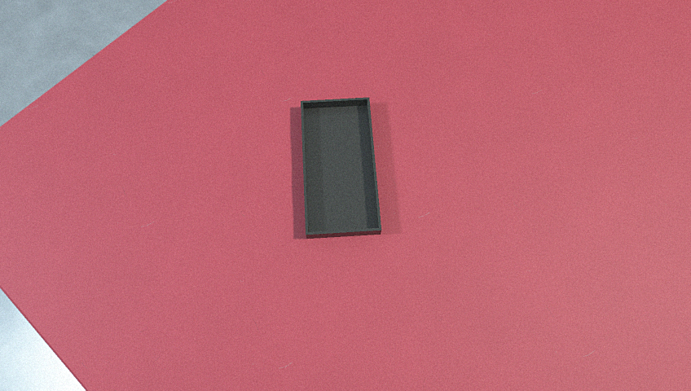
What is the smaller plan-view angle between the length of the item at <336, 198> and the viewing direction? About 4 degrees.
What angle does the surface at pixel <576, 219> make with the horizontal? About 0 degrees.
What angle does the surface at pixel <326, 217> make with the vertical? About 90 degrees.
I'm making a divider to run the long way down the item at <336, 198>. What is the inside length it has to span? About 11.0 centimetres.
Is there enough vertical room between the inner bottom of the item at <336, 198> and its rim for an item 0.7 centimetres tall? Yes.
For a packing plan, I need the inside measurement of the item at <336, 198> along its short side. About 5.3 centimetres.
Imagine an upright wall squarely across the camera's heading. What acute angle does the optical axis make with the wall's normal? About 70 degrees.
